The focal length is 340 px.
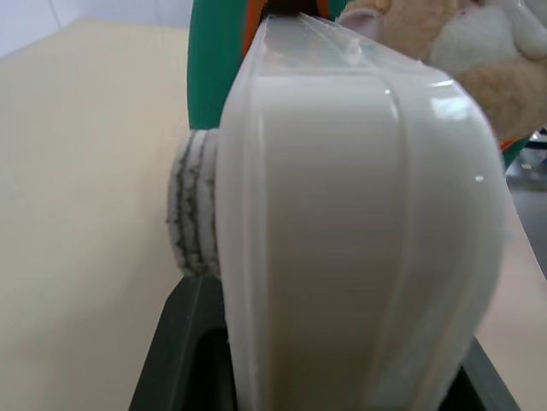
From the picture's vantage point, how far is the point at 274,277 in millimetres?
57

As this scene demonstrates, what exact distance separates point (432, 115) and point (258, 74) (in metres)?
0.031

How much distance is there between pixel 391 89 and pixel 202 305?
5.4 cm

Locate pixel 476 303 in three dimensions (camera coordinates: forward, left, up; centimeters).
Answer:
(6.1, -3.7, -1.8)

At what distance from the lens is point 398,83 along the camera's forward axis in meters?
0.061

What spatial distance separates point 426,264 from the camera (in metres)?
0.058

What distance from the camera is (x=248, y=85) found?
0.060 metres

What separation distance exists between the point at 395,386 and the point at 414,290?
2.2 centimetres

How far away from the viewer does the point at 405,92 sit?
5.9 centimetres

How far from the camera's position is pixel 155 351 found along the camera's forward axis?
2.46 inches

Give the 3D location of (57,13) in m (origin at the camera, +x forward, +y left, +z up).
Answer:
(0.589, 0.382, 0.344)

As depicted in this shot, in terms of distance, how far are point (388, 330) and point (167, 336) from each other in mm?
41

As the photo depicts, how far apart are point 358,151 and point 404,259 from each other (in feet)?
0.066

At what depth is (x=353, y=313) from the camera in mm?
59

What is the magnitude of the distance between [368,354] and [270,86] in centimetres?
5.2

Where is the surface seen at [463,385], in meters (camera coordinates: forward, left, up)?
(0.068, -0.039, -0.037)

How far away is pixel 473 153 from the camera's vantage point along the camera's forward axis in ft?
0.182

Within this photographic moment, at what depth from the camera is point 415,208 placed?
0.056 metres
